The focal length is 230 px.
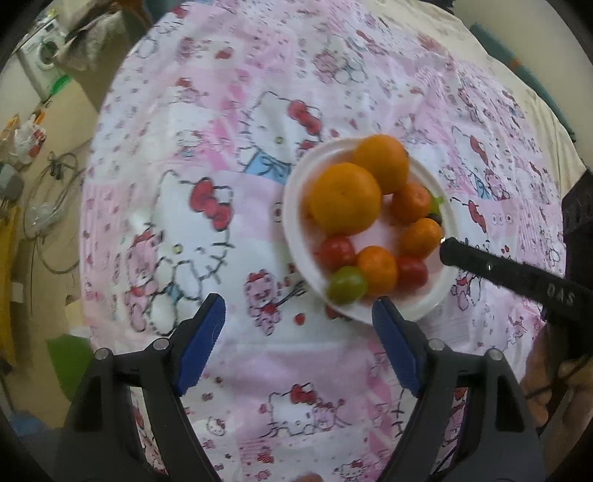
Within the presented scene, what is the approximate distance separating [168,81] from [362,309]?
13.40 inches

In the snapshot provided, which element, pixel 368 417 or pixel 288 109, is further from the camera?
pixel 288 109

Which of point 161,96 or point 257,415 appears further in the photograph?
point 161,96

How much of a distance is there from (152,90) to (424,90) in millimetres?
426

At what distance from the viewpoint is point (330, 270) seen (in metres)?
0.188

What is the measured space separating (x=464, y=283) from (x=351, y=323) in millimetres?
150

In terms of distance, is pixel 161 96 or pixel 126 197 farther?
pixel 161 96

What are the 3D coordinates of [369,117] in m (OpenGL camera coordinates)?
(0.091, 0.153, -0.252)

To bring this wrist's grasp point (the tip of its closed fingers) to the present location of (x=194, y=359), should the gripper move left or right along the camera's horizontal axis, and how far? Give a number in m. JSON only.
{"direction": "left", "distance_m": 0.040}

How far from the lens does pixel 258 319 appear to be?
0.575 ft

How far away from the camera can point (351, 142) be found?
22.4 cm

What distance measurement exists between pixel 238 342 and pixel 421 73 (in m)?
0.528

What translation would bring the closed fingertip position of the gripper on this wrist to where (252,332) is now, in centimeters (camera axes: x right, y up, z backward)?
(-3.6, -4.1, -3.9)

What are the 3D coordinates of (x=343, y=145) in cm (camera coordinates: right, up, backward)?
(4.8, 9.7, -22.3)

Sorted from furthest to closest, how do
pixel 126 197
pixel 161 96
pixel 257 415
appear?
pixel 161 96 → pixel 126 197 → pixel 257 415

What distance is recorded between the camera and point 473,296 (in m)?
0.209

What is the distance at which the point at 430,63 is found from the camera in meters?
0.325

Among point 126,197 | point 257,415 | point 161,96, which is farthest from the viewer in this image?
point 161,96

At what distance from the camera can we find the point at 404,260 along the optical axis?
7.76 inches

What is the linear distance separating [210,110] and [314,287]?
212 millimetres

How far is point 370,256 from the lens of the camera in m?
0.182

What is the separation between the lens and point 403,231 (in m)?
0.228

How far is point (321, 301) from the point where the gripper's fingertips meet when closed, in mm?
66

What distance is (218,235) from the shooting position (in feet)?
0.590

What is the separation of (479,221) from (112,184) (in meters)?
0.458

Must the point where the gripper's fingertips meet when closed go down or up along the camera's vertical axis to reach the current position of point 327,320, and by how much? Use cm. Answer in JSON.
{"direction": "down", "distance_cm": 3.6}

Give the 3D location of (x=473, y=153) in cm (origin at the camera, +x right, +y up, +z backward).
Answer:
(29.7, 14.4, -28.3)
